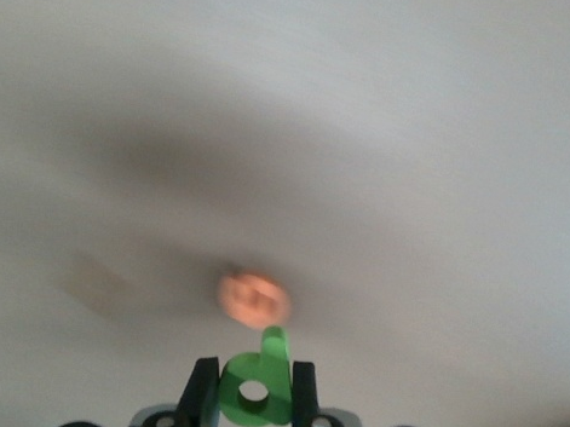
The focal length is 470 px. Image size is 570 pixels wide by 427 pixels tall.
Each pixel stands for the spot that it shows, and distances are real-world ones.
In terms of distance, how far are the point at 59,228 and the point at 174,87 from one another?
0.279 ft

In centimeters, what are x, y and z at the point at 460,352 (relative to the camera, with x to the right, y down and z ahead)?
(9.4, 7.5, 24.9)

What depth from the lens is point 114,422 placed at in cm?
24.7

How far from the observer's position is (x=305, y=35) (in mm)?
205

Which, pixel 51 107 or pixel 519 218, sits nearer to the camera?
pixel 51 107

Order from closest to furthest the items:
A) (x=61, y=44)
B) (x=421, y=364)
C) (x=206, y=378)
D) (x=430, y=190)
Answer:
(x=206, y=378) → (x=61, y=44) → (x=430, y=190) → (x=421, y=364)

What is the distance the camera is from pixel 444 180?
0.225 metres

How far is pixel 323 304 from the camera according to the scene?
0.237 meters

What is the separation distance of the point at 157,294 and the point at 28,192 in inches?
2.98

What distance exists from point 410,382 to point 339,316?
58 mm

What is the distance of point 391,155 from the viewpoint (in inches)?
8.68

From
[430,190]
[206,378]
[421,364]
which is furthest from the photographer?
[421,364]

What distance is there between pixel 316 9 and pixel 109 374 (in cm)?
20.4

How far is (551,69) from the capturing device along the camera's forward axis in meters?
0.215

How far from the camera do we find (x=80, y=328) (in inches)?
9.14

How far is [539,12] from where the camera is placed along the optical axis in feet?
0.685

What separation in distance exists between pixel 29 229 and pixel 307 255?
132 mm

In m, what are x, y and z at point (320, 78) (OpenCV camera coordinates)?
(0.016, -0.061, 0.210)

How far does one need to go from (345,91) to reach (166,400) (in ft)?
0.596

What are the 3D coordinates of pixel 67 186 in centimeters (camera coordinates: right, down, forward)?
(-10.0, -1.2, 21.5)

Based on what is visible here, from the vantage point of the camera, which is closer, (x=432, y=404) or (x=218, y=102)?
(x=218, y=102)

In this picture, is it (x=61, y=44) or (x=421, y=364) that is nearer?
(x=61, y=44)

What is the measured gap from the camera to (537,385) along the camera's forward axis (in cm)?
25.7
